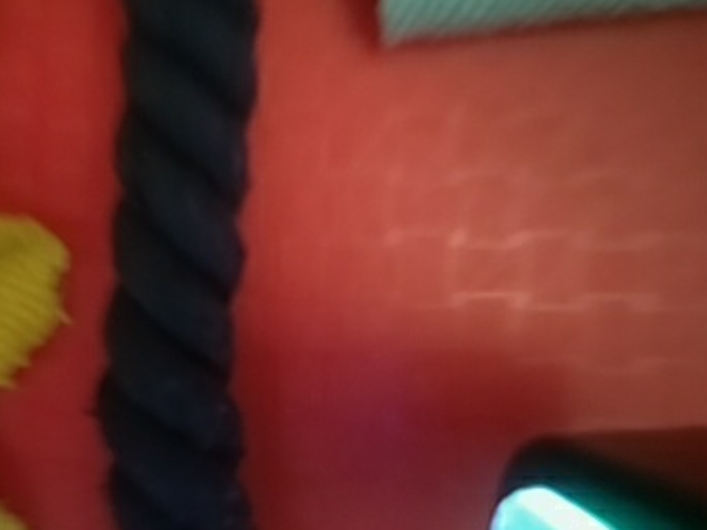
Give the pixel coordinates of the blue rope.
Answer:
[173, 262]

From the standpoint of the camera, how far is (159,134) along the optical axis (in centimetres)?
8.2

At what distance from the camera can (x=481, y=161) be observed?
0.095 metres

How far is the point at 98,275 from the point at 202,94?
2.8 cm

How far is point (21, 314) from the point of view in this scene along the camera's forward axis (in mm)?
86

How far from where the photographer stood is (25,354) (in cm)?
8.7

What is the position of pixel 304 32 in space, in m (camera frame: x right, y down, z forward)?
(-0.006, -0.031, 0.093)

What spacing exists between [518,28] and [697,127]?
2.8 cm

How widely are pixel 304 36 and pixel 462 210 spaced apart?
0.104ft

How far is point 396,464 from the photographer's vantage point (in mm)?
94

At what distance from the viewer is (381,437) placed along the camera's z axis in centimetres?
9.4

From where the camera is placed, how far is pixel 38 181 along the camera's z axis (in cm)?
8.9

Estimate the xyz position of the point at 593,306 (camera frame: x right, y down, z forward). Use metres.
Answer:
(0.032, 0.006, 0.097)

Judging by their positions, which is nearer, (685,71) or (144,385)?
(144,385)

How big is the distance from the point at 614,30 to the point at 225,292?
0.207ft

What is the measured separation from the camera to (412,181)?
0.094 m
